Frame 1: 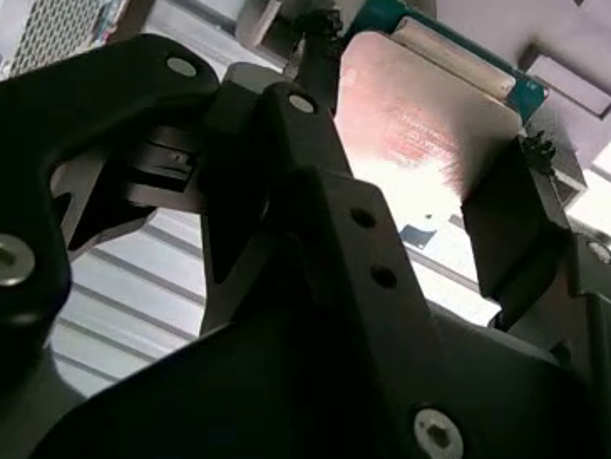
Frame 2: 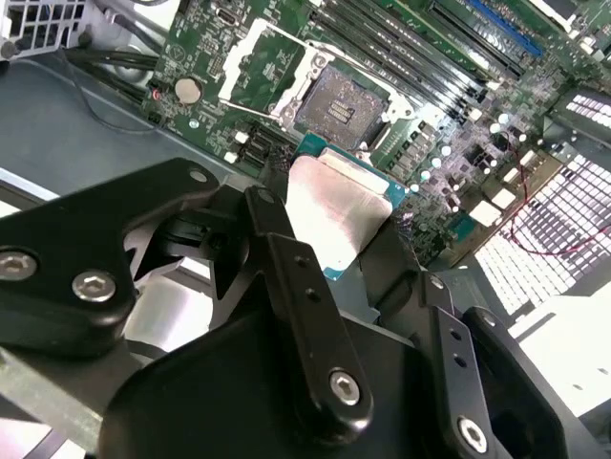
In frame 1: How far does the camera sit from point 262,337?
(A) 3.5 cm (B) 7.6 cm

B

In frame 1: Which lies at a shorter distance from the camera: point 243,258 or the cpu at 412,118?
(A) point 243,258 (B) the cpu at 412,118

A

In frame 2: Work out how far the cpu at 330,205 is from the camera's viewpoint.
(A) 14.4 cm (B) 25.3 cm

A

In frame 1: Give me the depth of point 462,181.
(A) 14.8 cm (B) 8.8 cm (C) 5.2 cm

A

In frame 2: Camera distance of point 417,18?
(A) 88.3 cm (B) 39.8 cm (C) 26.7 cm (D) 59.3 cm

C

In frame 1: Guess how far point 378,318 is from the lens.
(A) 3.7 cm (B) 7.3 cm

B

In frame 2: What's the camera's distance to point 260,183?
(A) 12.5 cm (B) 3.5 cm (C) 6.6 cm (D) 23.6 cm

A

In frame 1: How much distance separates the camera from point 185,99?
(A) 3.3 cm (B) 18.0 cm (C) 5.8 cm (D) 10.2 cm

D

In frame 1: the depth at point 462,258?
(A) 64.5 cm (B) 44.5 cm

B

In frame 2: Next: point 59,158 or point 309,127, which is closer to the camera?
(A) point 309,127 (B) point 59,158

B

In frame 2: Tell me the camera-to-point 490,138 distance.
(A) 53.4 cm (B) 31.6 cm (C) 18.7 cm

B

